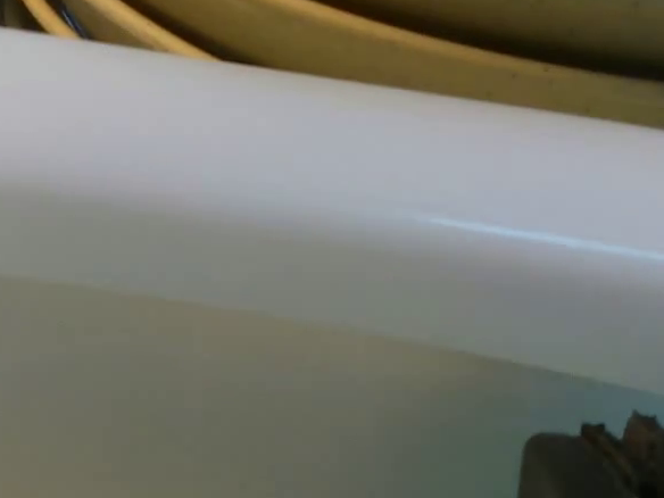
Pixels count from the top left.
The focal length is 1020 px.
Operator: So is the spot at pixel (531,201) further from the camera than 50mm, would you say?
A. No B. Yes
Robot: B. Yes
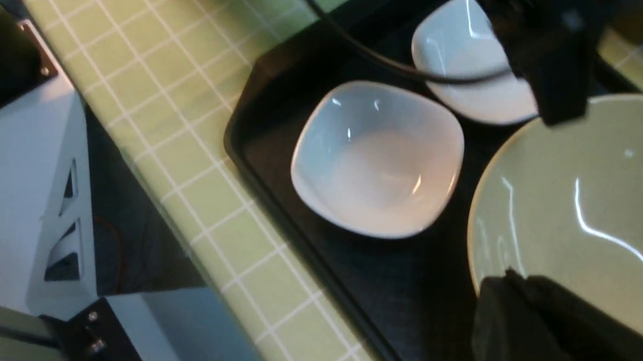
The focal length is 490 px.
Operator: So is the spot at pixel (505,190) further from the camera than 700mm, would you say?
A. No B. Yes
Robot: A. No
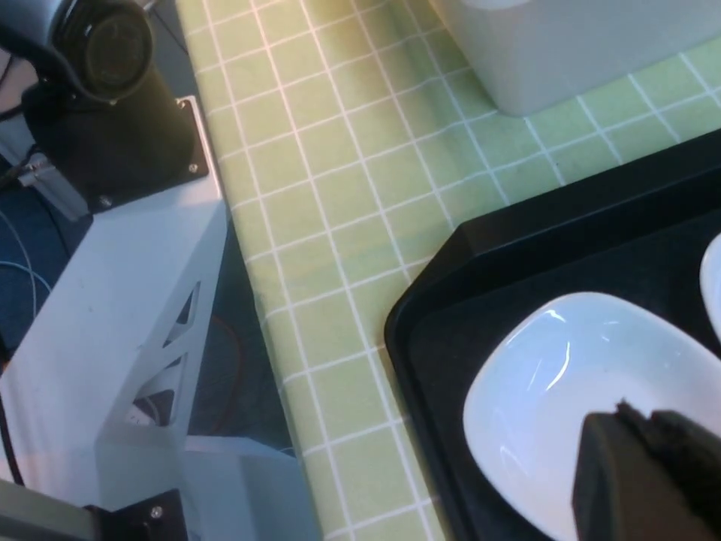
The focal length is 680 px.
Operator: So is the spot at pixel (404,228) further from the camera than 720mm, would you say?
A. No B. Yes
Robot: A. No
